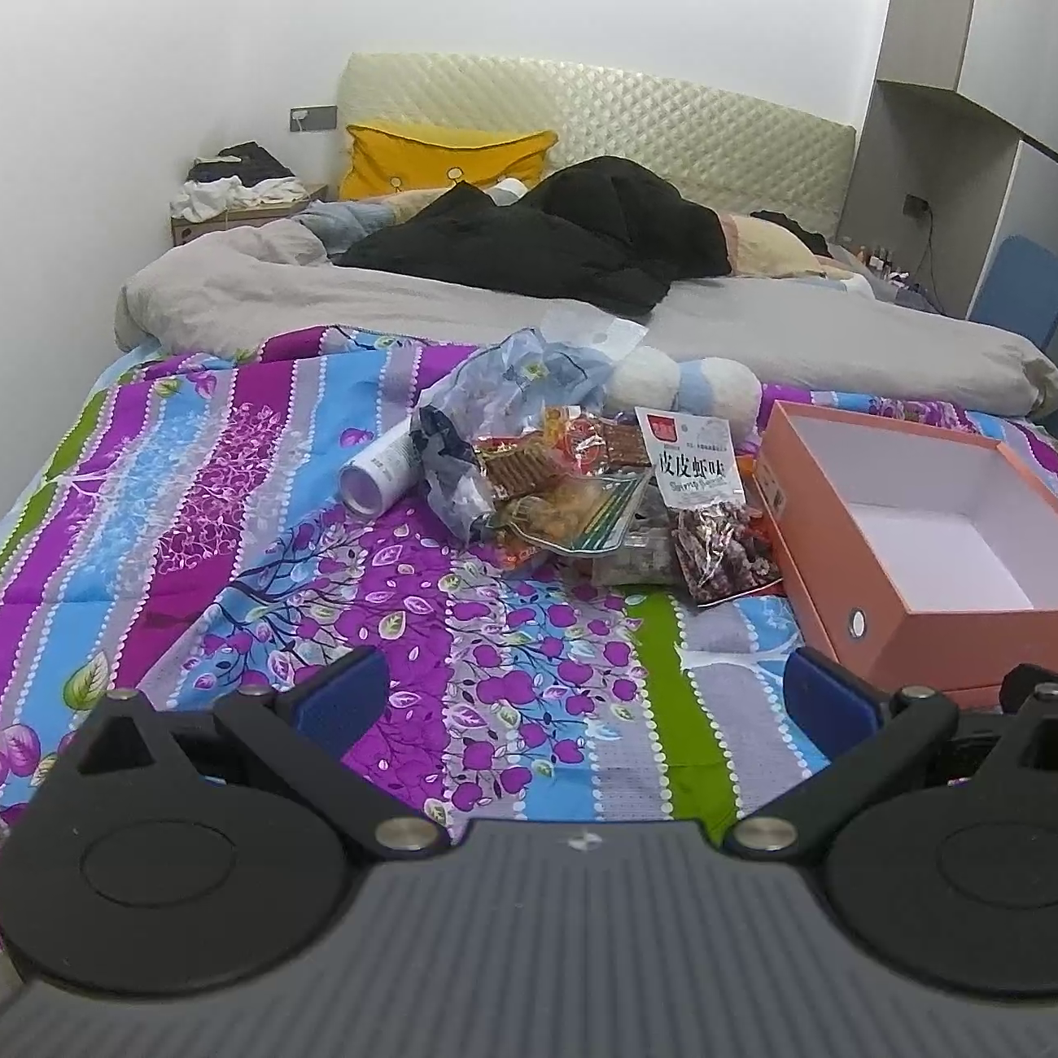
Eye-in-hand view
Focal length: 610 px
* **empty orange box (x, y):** 940,538
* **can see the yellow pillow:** Yes.
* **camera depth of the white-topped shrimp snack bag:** 54.6 cm.
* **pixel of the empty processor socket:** Not found.
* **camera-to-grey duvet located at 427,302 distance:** 81.0 cm.
